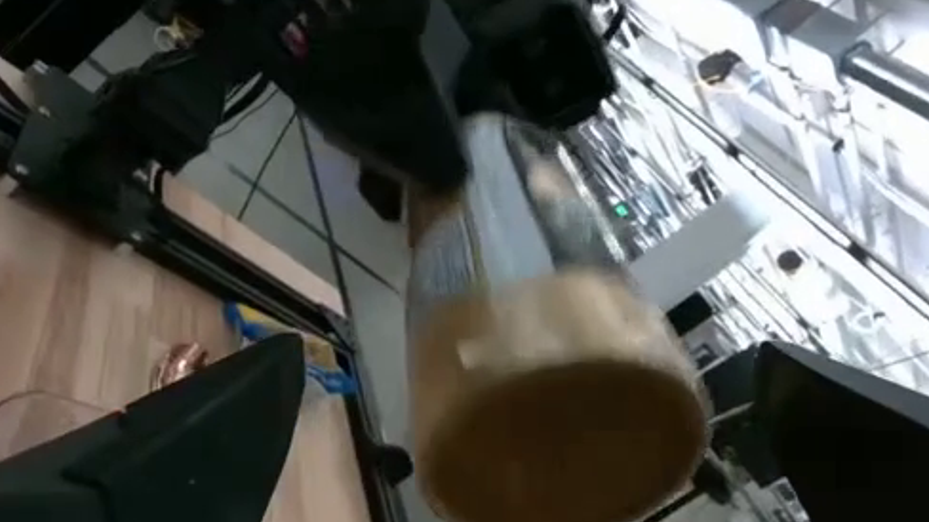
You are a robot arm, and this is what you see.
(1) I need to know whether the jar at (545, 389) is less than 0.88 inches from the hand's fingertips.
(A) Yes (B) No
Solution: A
